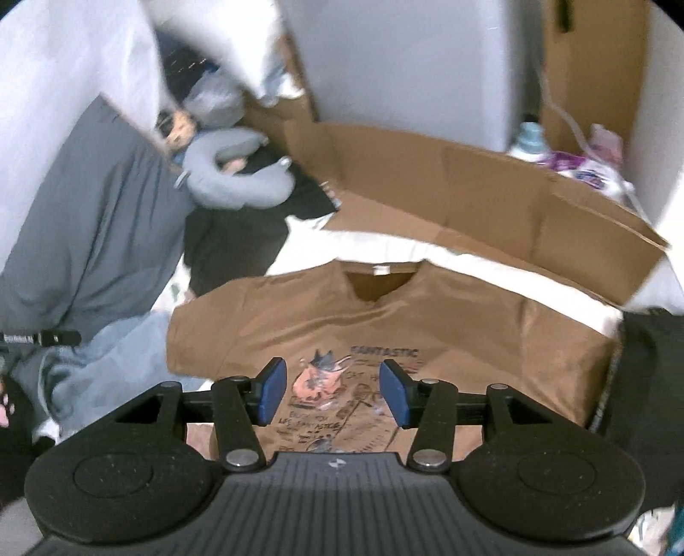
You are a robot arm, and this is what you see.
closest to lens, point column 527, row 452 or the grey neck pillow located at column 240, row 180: point column 527, row 452
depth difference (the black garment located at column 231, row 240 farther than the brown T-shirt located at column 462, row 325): 15.8 centimeters
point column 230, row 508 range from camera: 4.1 centimeters
